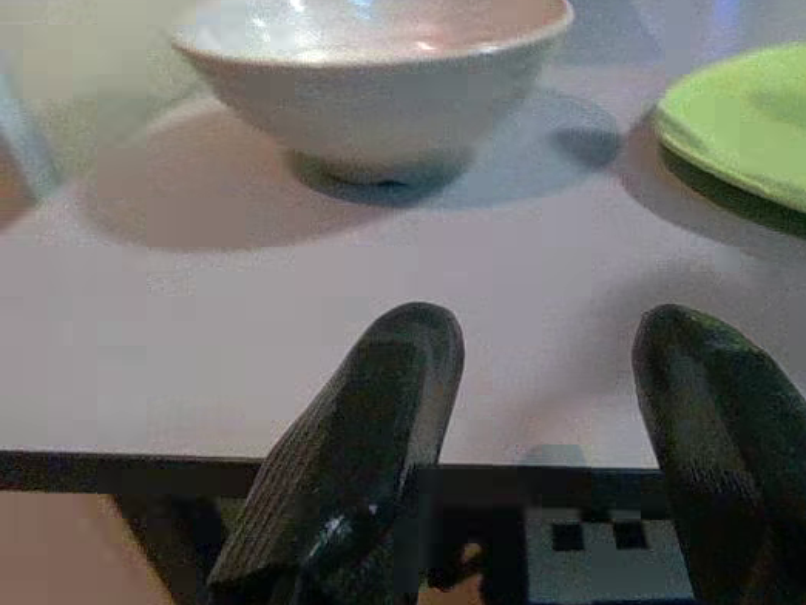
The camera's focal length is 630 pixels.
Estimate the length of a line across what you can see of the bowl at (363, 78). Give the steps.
Real size ≈ 12.2 cm
Endpoints: (204, 78), (536, 78)
Size in pixels = 536 − 204 = 332 px
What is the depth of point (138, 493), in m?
0.17
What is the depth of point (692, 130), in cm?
31.1
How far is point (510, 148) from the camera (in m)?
0.32
